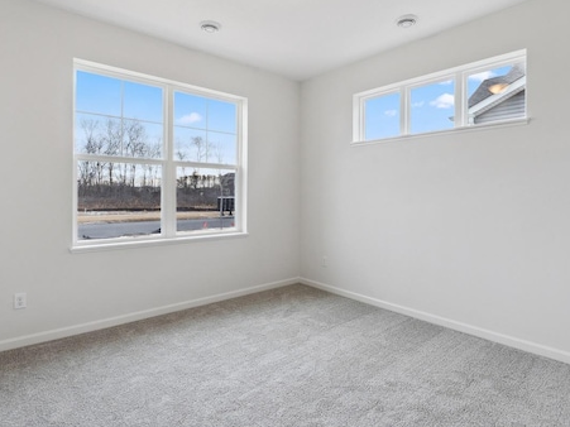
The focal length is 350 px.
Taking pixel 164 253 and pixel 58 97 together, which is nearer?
pixel 58 97

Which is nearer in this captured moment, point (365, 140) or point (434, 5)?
point (434, 5)

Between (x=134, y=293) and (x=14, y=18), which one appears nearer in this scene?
(x=14, y=18)

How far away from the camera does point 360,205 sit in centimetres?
393

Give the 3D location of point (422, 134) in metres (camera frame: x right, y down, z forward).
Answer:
(1.32, -0.76, 3.30)

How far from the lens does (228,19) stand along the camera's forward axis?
299 cm

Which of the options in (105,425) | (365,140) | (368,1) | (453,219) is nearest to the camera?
(105,425)

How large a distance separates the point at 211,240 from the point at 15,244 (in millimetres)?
1680

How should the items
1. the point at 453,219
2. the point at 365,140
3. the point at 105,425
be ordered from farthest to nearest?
the point at 365,140 → the point at 453,219 → the point at 105,425

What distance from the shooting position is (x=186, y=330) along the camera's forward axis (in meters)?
3.18

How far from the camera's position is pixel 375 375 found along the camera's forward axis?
2.38m

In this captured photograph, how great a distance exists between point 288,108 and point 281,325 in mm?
2672

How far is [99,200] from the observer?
10.8 feet

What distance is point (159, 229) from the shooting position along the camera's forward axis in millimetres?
3668

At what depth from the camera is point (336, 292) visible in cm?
424

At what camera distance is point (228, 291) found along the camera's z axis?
13.4ft

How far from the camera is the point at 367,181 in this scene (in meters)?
3.84

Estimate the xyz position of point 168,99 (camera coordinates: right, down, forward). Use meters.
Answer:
(-1.18, -1.17, 3.60)

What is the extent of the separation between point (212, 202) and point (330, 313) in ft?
5.81

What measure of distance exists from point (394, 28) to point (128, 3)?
2.24 metres

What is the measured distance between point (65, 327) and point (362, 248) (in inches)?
113

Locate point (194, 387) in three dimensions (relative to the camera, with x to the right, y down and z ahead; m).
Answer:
(-0.56, 1.07, 2.29)

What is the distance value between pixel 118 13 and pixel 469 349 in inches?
155
